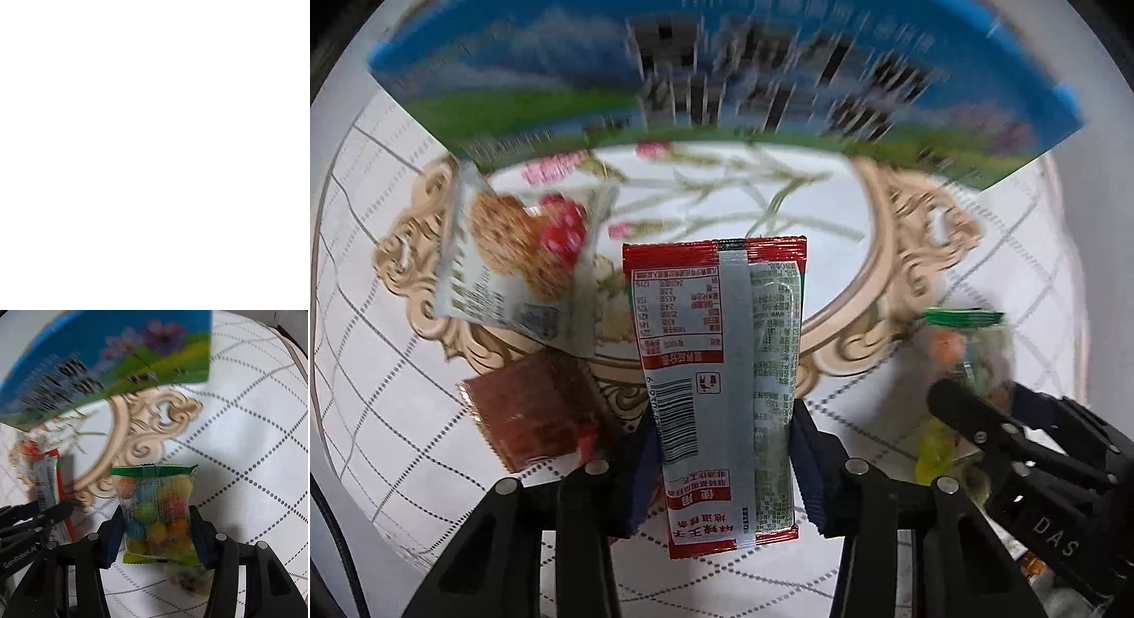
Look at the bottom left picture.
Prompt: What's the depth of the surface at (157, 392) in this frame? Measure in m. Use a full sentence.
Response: The depth at the surface at (157, 392) is 0.145 m.

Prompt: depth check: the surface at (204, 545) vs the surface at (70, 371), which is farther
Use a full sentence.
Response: Of the surface at (204, 545) and the surface at (70, 371), the more distant from the viewpoint is the surface at (70, 371).

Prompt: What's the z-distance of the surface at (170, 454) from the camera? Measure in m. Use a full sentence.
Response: The camera is separated from the surface at (170, 454) by 0.133 m.

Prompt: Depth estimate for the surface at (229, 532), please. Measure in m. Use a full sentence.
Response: In camera coordinates, the surface at (229, 532) has a depth of 0.106 m.

